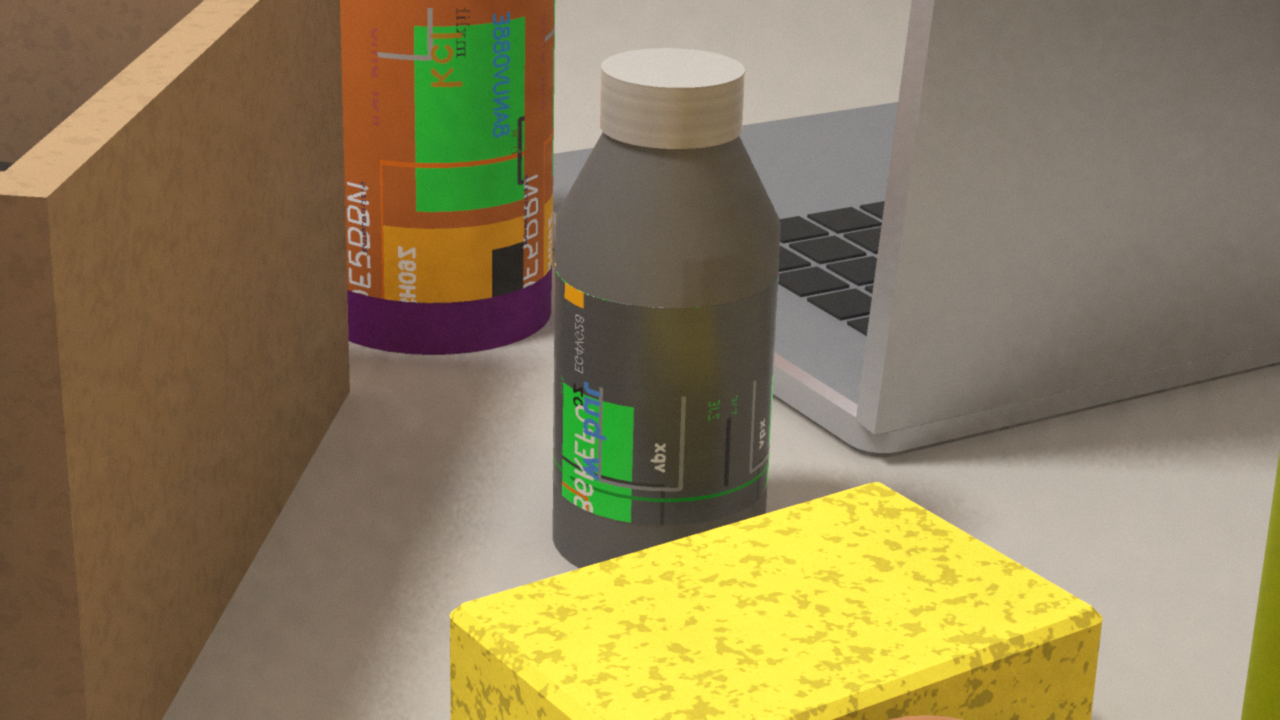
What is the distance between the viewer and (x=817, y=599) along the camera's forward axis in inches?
17.06

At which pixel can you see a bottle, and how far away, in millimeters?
(663, 314), 485 millimeters

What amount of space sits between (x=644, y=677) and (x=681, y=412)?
0.099 meters

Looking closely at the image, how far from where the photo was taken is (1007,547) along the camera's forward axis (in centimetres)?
53.1

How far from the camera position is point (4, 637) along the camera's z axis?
1.331 ft

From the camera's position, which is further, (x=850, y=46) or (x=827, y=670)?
(x=850, y=46)

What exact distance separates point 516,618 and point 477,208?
0.686 feet

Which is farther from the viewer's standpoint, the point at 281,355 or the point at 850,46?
the point at 850,46

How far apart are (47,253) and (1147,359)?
12.60 inches

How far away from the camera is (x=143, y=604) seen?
438 millimetres

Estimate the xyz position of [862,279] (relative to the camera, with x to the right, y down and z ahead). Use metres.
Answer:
(0.062, -0.022, 0.650)

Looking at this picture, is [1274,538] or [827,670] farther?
[827,670]

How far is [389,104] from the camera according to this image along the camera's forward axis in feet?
1.970

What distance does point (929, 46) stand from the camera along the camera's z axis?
52.0 centimetres

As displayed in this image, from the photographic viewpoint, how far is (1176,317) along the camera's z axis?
60.2 centimetres

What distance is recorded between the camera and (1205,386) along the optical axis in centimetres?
62.0

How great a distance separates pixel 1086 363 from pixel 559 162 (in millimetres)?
213

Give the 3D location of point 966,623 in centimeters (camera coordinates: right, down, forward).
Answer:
(5.9, 4.8, 42.6)
